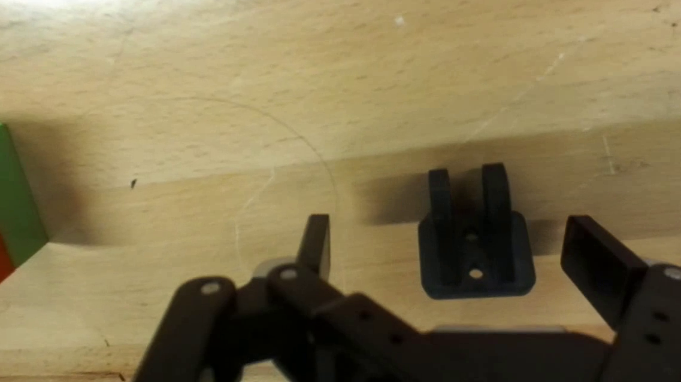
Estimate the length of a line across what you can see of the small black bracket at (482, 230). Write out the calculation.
Physical span: about 3.9 cm
Opposite edges: (419, 236), (525, 227)
Span in pixels = sqrt((525 - 419)^2 + (236 - 227)^2) = 106 px
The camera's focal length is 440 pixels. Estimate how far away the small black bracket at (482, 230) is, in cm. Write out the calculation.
Distance = focal length * physical span / span in pixels = 440 * 3.9 / 106 = 16.2 cm
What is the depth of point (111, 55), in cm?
15.9
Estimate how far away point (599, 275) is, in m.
0.137
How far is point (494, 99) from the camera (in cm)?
15.0
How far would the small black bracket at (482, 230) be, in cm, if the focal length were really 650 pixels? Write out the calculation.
Distance = focal length * physical span / span in pixels = 650 * 3.9 / 106 = 23.9 cm
